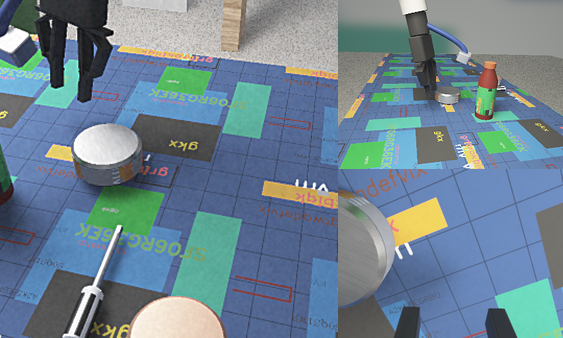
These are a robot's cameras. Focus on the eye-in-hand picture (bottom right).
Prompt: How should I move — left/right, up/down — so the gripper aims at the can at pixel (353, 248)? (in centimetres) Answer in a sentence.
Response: Lining up the fingers on the can at pixel (353, 248) means moving them 6.5 centimeters left and 3.2 centimeters up.

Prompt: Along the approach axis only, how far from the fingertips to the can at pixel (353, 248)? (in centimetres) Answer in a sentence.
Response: In the gripper's forward direction, the gap from the tips to the can at pixel (353, 248) measures 2.7 centimeters.

